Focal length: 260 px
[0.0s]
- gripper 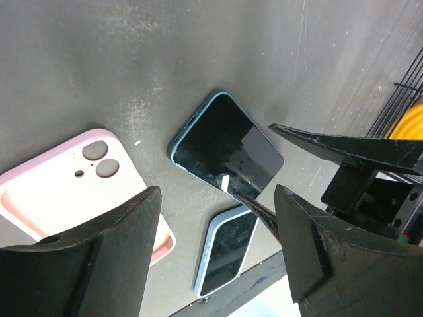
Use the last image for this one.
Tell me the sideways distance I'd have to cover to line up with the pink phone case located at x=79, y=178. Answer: 91 millimetres to the left.
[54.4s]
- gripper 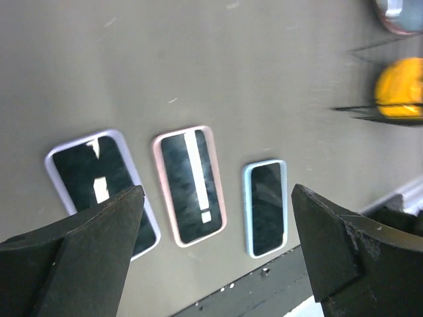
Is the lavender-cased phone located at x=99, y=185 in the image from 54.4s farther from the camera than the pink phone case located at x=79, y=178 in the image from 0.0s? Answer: Yes.
